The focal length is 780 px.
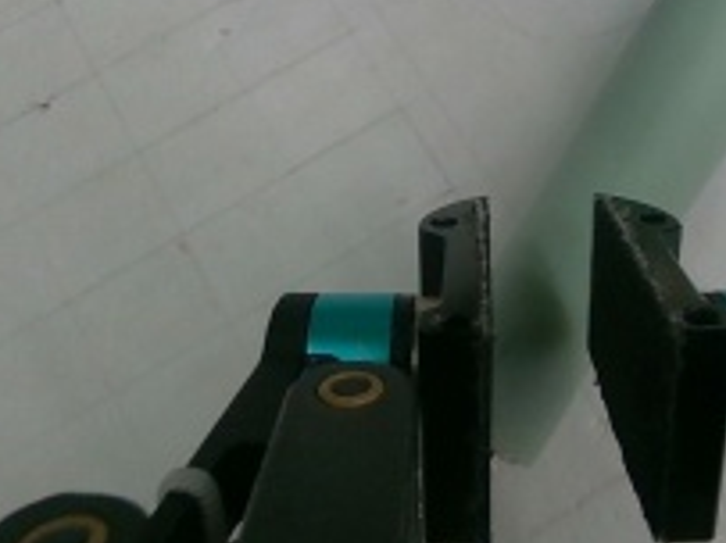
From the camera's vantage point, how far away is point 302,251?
145 mm

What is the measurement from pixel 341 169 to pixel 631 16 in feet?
0.211

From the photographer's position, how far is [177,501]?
2.66 inches

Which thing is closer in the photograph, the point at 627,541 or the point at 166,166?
the point at 627,541

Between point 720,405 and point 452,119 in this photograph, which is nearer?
point 720,405

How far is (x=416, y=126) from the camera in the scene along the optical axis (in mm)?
147

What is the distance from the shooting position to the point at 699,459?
0.075 meters

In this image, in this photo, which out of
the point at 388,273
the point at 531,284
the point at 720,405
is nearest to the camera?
the point at 720,405

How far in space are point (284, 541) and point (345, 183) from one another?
9.8 cm

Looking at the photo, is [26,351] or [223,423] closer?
[223,423]

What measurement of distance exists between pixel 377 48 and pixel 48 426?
0.302 feet

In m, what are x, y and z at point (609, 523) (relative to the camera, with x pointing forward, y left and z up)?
(0.129, -0.042, -0.043)

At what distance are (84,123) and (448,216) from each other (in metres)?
0.092

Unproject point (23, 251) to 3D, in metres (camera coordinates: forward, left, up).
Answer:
(0.153, 0.063, 0.004)

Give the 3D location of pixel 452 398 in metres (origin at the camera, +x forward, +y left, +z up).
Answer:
(0.076, -0.009, -0.012)

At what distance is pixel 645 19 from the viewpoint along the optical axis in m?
0.142

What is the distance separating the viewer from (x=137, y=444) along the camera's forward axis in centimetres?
14.3

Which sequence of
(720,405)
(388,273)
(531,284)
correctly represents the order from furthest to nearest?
(388,273), (531,284), (720,405)

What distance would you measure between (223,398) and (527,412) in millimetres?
54

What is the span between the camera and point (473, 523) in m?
0.080

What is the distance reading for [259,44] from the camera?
15.4 centimetres

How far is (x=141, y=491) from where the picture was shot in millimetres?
141
